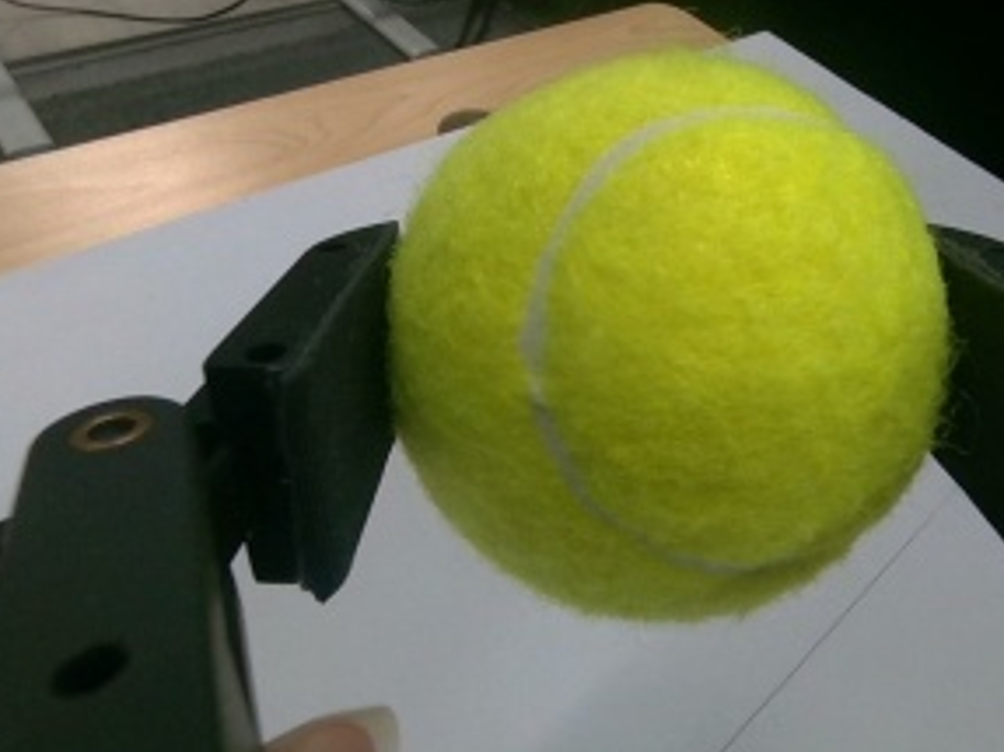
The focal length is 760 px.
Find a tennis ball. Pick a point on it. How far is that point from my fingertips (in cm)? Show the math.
Where the fingertips would meet: pixel (638, 309), depth ≈ 10.8 cm
Tennis ball: pixel (669, 351), depth ≈ 7.8 cm
Forward = object depth - fingertip depth = 7.8 - 10.8 = -3.0 cm
Right of the fingertips ≈ 0.2 cm
Down from the fingertips ≈ 0.6 cm
Total distance = √(forward² + right² + down²) = √((-3.0)² + 0.2² + 0.6²) = 3.1 cm
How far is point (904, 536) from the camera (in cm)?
29.1
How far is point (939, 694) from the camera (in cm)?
25.2
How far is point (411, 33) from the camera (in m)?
1.777
